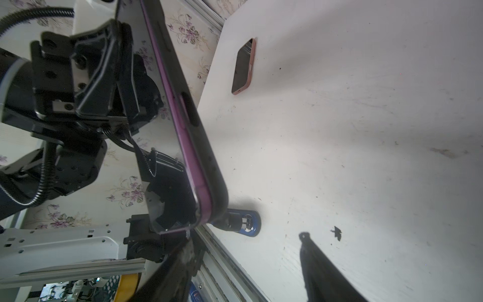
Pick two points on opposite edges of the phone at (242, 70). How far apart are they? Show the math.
Real size ≈ 15.4 cm
Edge pixels: (240, 92), (247, 41)
Apparent size = sqrt((247 - 240)^2 + (92 - 41)^2) = 51 px
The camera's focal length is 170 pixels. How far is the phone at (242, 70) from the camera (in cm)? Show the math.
Distance from the camera = focal length * real size / apparent size = 170 * 15.4 / 51 = 51.3 cm
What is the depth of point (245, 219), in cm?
29.6
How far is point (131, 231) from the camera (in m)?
0.374
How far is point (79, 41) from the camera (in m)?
0.143
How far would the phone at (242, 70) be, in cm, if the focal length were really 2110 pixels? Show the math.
Distance from the camera = focal length * real size / apparent size = 2110 * 15.4 / 51 = 637.1 cm
